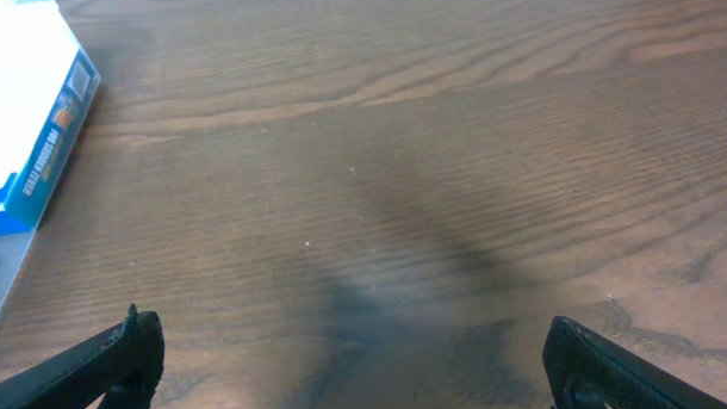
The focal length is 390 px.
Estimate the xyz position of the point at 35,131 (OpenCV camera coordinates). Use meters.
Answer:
(-0.229, -0.051, 0.260)

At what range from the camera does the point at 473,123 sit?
0.283 meters

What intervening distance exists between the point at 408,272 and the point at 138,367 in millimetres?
155

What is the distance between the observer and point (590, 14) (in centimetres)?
35.5

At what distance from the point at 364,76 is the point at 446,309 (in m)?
0.204

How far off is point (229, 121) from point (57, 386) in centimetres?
26.2

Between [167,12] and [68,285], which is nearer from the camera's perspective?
[68,285]

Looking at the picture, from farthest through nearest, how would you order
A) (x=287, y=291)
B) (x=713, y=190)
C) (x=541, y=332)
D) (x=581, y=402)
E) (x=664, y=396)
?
(x=713, y=190) > (x=287, y=291) > (x=541, y=332) > (x=581, y=402) > (x=664, y=396)

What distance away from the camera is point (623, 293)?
8.05 inches

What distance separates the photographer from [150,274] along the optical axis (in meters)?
0.226

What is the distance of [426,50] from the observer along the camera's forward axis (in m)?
0.338

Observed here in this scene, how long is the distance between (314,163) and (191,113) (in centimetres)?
12.1

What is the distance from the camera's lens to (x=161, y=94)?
32.6 cm

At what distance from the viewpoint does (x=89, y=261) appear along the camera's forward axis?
0.769ft

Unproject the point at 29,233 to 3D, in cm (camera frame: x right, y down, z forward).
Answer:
(-22.0, 1.9, 24.6)

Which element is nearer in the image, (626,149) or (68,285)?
(68,285)

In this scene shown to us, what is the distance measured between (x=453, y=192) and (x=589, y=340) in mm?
173

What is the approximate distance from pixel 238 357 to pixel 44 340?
11.3 centimetres

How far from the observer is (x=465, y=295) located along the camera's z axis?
0.209 meters

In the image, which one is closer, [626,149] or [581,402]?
[581,402]

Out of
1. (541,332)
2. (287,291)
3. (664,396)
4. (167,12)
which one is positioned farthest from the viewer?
(167,12)

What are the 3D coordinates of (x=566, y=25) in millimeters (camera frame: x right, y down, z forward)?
(181, -160, 347)

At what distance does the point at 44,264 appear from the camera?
0.235 meters
